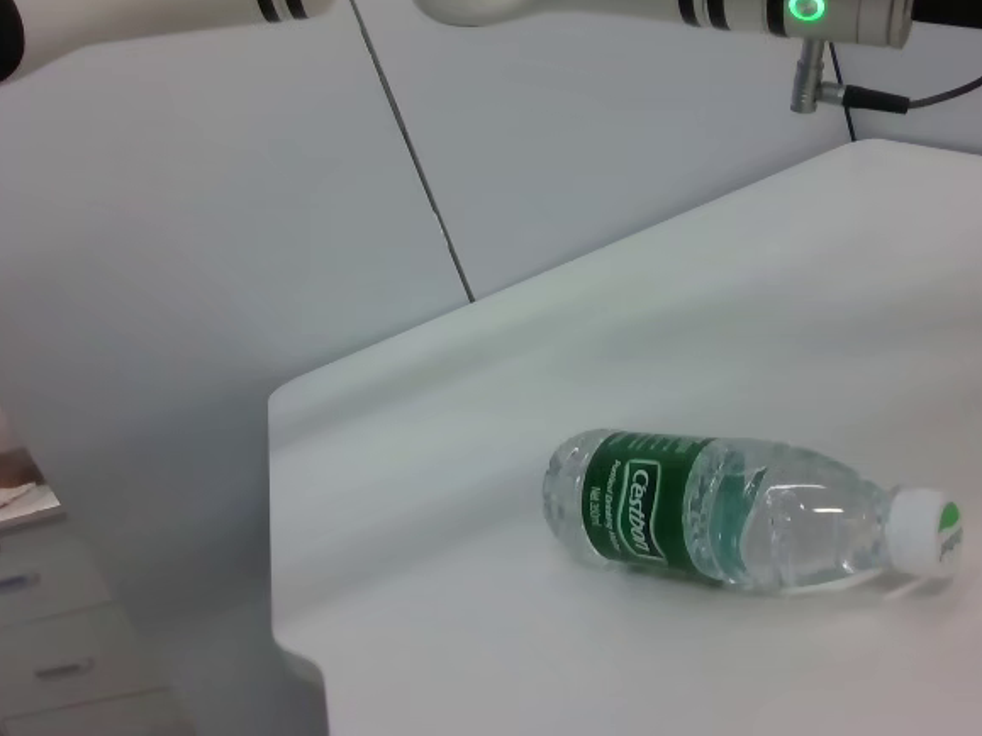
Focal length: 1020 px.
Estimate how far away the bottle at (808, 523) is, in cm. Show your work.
True size ≈ 18.0 cm
Edges: (543, 482), (960, 547)
Apparent size = √((960 − 543)² + (547 − 482)²) = 422 px
Depth = focal length × true size / apparent size = 1020 × 18.0 / 422 = 43.5 cm
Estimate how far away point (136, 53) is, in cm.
80.1
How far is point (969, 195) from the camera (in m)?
0.755
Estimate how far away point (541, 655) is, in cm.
44.7
